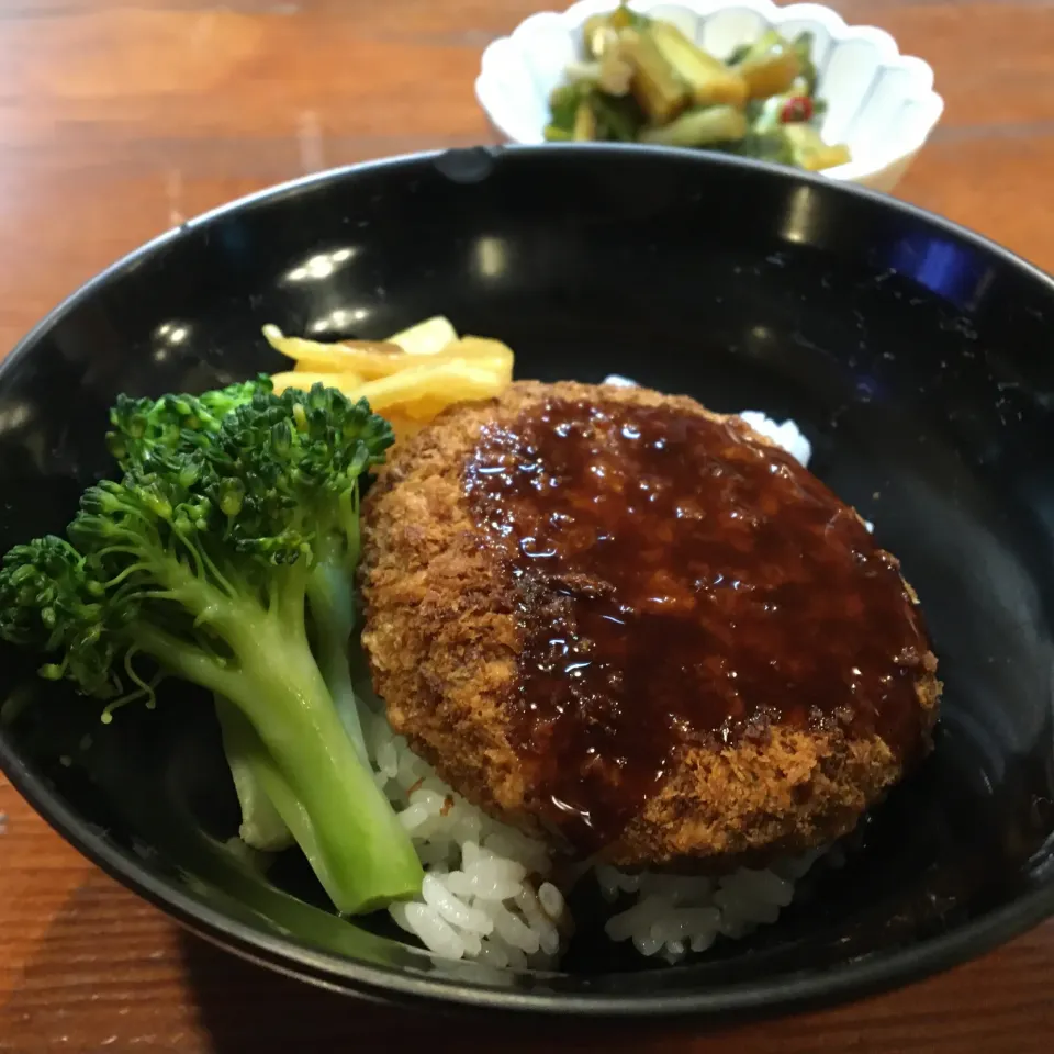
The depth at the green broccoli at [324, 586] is 24.3 cm.
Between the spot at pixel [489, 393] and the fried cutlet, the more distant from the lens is the spot at pixel [489, 393].
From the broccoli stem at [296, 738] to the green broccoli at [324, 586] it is 2.8 cm.
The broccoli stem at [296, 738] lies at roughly 22.6 cm from the camera.
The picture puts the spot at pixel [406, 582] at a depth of 23.7 cm.
